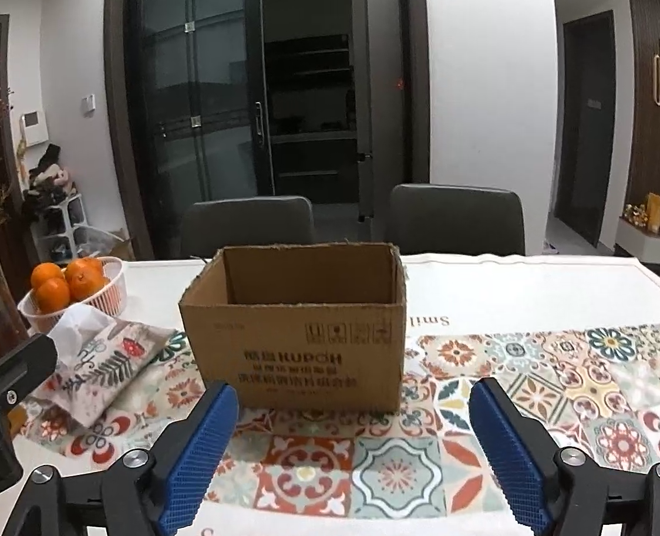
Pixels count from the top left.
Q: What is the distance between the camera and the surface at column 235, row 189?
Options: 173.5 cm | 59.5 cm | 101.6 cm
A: 173.5 cm
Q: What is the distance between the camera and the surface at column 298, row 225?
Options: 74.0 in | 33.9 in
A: 33.9 in
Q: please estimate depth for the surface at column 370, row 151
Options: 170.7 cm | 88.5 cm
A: 170.7 cm
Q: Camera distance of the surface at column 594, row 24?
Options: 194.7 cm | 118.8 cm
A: 194.7 cm
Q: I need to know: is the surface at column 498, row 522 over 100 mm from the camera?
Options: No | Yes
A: Yes
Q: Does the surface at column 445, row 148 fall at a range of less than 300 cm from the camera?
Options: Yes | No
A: Yes
